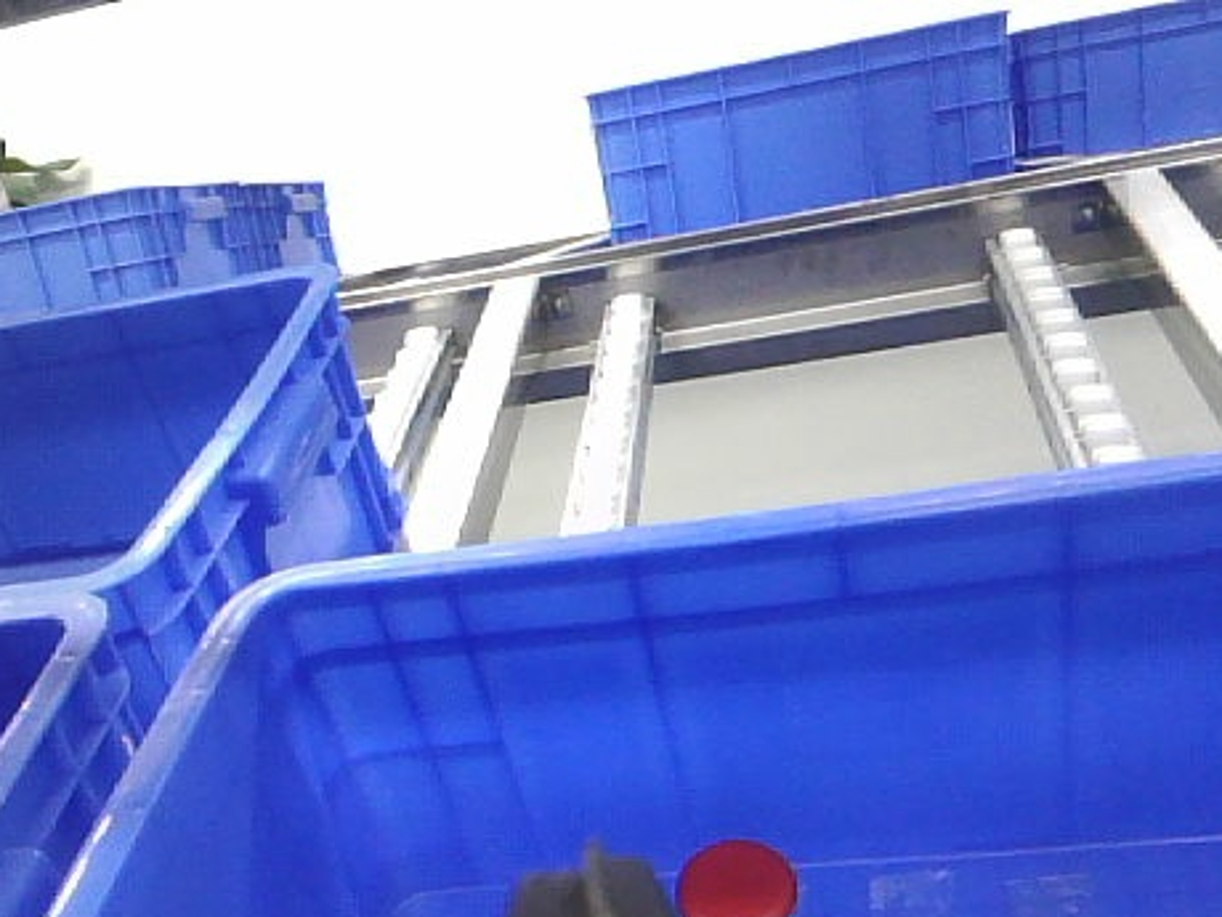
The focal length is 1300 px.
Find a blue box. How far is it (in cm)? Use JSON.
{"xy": [118, 245], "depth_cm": 153.3}
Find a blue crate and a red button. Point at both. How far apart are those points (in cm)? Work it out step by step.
Blue crate: pixel (891, 112), depth ~ 136.1 cm
Red button: pixel (737, 891), depth ~ 42.0 cm
Offset across the image ~ 66.6 cm
Depth offset = 136.1 - 42.0 = 94.1 cm
Straight-line distance = sqrt(offset across the image**2 + depth offset**2) = sqrt(66.6**2 + 94.1**2) = 115.3 cm
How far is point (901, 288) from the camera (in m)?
1.060
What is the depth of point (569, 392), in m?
1.087
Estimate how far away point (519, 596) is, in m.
0.454
